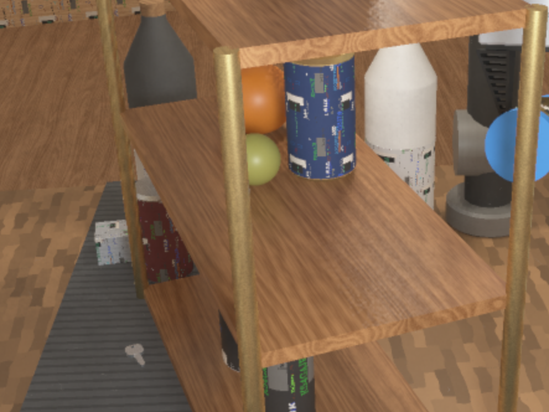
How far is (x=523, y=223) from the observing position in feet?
2.530

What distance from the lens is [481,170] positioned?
135.1 cm

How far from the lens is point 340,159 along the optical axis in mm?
989

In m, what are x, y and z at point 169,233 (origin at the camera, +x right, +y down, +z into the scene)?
(-0.126, 0.034, 1.279)

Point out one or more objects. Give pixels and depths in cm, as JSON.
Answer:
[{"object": "can", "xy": [321, 117], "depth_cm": 96.4}, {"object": "ball", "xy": [262, 159], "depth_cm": 96.9}]

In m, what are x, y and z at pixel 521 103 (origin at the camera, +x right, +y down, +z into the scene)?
(0.174, -0.073, 0.731)

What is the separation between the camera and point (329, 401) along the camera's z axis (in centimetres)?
106.6

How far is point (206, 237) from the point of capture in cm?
91.3

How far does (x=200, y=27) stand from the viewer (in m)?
0.707

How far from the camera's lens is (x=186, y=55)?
133.0 cm

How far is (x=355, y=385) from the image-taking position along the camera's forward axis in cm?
108.7
